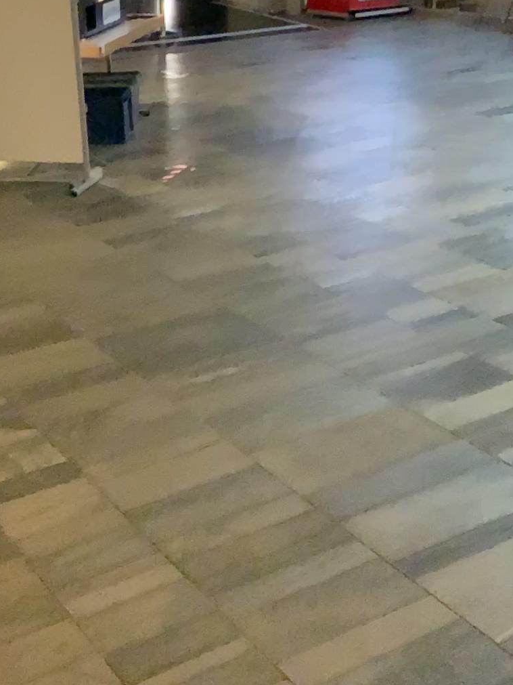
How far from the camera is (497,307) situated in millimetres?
4261

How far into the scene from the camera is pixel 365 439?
10.9ft

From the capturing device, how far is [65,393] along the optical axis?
3.65m

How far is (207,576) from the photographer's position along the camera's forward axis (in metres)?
2.69

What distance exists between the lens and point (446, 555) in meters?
2.76

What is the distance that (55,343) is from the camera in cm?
406

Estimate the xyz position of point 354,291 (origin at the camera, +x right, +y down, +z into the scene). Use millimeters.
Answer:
(406, -209, 4458)

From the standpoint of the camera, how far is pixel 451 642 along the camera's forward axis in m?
2.45

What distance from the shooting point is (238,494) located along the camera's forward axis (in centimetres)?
305

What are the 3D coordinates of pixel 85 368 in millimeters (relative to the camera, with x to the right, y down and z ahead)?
(-612, 92, 3838)

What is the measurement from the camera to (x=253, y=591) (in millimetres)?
2631
